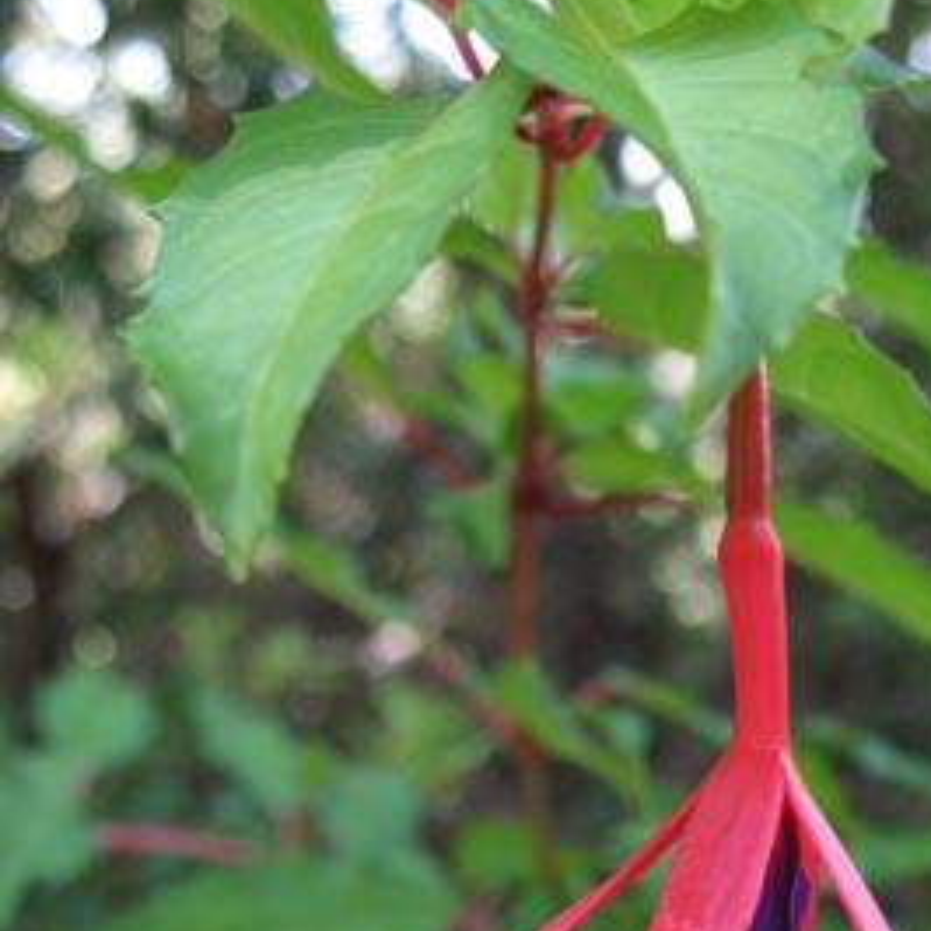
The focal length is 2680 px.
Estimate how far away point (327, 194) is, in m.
0.123
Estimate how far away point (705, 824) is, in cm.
13.2
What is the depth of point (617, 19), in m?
0.137
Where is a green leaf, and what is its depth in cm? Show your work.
Position in the image: (295, 271)
Edge pixels: (180, 456), (495, 71)
Apparent span = √((495 - 180)² + (456 - 71)²) = 497 px
True span ≈ 2.2 cm
Depth = focal length × true span / apparent span = 2680 × 2.2 / 497 = 11.9 cm
